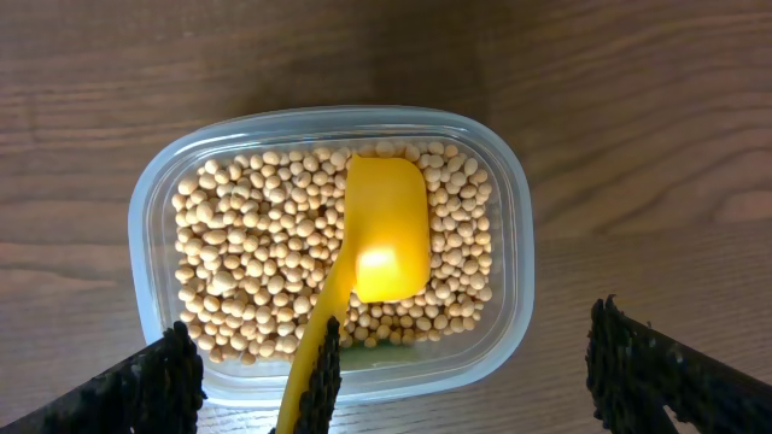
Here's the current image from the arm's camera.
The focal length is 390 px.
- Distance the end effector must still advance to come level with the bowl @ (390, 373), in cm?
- Something like 5.1 cm.
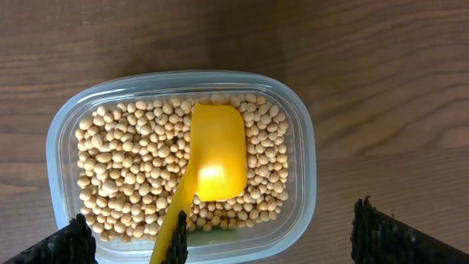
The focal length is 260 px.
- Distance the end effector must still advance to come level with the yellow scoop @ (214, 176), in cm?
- Something like 5.7 cm.
